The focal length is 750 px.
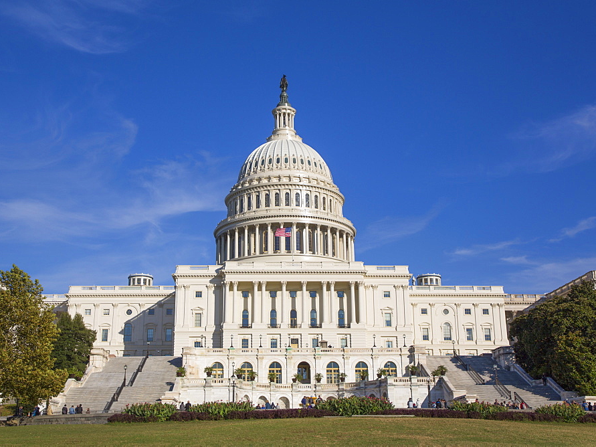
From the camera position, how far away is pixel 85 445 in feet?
108

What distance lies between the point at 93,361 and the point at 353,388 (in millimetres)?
27194

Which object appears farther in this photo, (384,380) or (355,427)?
(384,380)

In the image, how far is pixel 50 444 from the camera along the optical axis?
3355 cm

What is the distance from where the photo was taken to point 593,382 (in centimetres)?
5990

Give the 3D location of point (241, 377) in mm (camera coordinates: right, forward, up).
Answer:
(-5545, 72997, -15027)

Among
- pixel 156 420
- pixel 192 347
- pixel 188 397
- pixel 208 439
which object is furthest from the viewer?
pixel 192 347

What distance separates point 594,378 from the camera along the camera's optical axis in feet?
197

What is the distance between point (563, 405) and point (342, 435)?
16854 mm

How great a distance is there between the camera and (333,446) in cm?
3312

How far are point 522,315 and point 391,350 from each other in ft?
45.8

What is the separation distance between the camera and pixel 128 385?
6999 centimetres

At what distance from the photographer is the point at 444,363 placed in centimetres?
7877

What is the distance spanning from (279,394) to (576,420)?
30266 millimetres

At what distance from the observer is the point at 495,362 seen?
3143 inches

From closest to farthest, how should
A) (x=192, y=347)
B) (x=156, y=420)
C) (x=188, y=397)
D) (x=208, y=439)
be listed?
(x=208, y=439) < (x=156, y=420) < (x=188, y=397) < (x=192, y=347)

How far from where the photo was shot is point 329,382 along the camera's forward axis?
3085 inches

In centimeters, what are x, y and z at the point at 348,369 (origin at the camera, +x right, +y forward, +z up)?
(532, 7858, -1524)

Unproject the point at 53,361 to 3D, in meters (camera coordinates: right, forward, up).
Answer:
(-16.78, 51.32, -9.50)

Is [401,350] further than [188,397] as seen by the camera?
Yes

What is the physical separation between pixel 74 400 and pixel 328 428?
112ft

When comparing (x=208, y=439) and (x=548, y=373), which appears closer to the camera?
(x=208, y=439)

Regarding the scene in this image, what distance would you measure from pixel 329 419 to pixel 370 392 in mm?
24343
